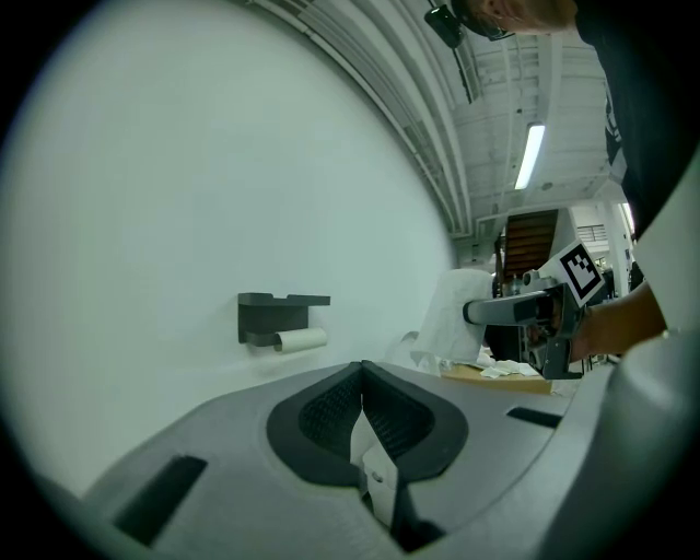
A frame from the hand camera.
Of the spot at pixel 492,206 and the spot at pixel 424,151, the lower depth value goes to the spot at pixel 424,151.
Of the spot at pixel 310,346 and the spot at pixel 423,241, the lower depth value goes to the spot at pixel 310,346.
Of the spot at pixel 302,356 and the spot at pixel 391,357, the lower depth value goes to the spot at pixel 302,356.
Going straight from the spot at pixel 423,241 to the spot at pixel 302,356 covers 4 feet.
